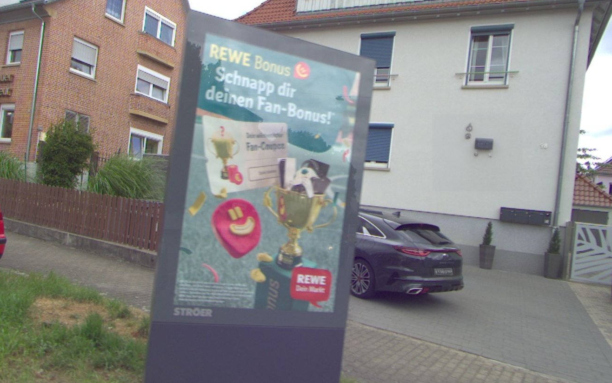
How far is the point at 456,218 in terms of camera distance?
13.7m

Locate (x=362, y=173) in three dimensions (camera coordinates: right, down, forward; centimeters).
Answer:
(41, -12, 338)

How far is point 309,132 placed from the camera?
3.23 metres

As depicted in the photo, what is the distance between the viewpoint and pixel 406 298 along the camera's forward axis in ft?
26.3

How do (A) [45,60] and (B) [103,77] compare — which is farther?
(B) [103,77]

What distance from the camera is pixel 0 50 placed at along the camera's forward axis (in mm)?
20223

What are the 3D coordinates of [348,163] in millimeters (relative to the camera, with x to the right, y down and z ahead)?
(307, -192, 3351)

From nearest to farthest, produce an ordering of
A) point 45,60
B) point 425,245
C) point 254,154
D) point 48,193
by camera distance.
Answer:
point 254,154, point 425,245, point 48,193, point 45,60

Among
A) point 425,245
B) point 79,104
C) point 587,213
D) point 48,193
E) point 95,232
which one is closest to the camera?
point 425,245

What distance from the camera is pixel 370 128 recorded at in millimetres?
3433

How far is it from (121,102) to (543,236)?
61.4ft

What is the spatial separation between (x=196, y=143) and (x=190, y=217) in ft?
1.51

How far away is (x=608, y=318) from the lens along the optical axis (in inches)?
329

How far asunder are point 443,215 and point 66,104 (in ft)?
52.6

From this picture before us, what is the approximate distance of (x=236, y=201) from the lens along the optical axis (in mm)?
3035

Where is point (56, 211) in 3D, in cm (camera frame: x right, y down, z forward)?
(-535, 40, 964)

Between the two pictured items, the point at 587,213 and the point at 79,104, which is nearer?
the point at 79,104

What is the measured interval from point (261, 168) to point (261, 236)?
0.44 metres

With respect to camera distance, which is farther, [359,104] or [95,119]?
[95,119]

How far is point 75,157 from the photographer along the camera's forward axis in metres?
11.5

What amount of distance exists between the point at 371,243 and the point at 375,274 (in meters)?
0.49

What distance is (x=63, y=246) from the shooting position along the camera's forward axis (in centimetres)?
896

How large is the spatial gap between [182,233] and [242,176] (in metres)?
0.54
